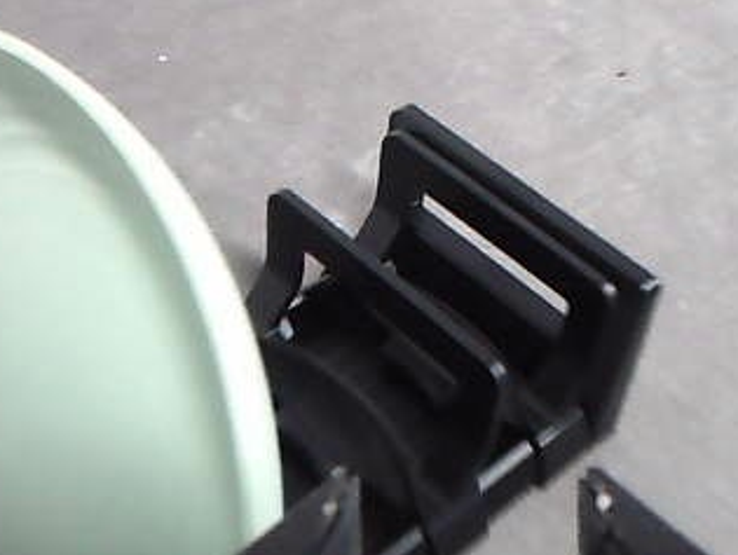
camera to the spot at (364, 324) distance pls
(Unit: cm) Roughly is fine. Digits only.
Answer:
39
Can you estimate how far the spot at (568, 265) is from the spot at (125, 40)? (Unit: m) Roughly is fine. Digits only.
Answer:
0.29
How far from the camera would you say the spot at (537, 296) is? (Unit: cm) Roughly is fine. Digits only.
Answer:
37
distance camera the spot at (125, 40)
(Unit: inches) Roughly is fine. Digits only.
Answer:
21
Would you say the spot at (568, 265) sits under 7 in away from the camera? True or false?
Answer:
false
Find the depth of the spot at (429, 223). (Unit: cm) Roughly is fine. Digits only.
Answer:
39
